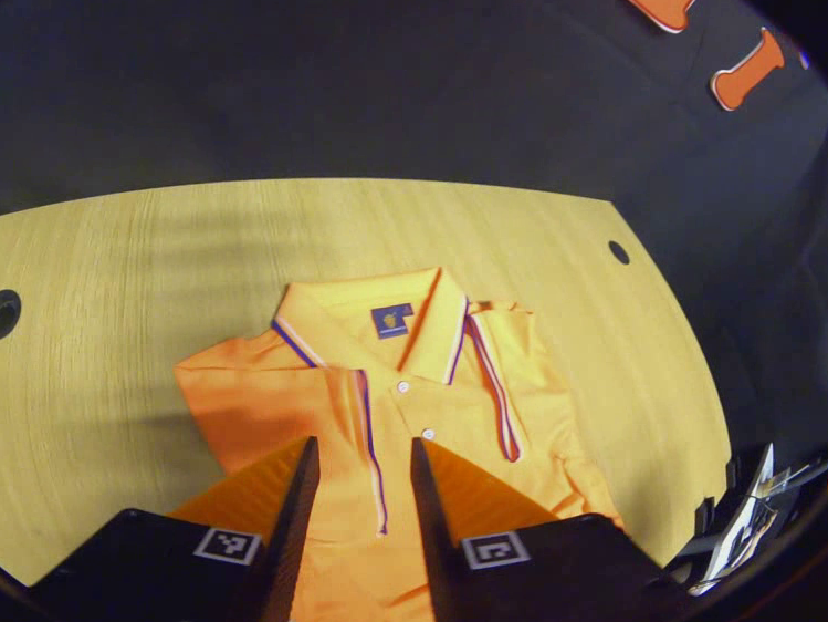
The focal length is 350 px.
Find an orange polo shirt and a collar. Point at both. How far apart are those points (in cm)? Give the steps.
Orange polo shirt: at (389, 361), depth ~ 29.1 cm
Collar: at (320, 339), depth ~ 28.1 cm
Difference across the image ~ 6.1 cm
Depth difference = 29.1 - 28.1 = 1.0 cm
Distance = sqrt(difference across the image**2 + depth difference**2) = sqrt(6.1**2 + 1.0**2) = 6.2 cm
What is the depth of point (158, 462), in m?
0.199
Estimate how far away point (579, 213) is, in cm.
54.4
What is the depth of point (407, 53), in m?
0.237
